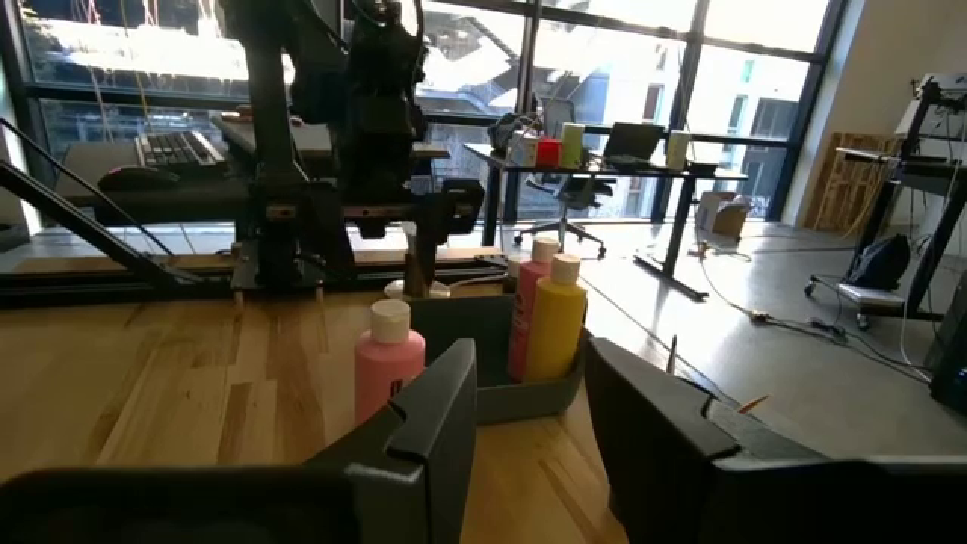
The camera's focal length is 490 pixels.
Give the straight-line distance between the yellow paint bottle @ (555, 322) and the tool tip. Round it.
0.37 m

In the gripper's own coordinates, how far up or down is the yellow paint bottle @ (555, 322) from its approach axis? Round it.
0.16 m down

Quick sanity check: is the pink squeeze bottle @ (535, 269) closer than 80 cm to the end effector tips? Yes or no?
yes

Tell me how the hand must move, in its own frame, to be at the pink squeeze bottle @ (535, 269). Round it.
0.03 m to the right, 0.12 m down, 0.38 m forward

